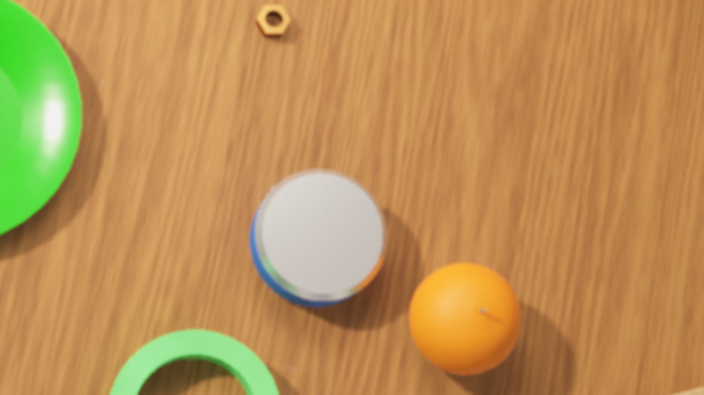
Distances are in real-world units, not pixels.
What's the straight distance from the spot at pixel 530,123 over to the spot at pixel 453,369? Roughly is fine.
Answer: That's roughly 192 millimeters.
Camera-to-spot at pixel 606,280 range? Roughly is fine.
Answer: 895 millimeters or so.
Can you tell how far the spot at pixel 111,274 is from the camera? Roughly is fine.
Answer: Roughly 828 millimeters.
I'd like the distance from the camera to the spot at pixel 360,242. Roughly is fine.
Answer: About 829 millimeters.
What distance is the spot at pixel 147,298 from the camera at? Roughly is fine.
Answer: Somewhere near 829 millimeters.
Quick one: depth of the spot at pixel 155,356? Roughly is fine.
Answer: Looks like 798 millimeters.
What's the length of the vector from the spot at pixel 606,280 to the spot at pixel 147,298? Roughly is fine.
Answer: Just about 310 millimeters.
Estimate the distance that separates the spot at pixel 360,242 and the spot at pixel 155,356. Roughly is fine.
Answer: About 146 millimeters apart.
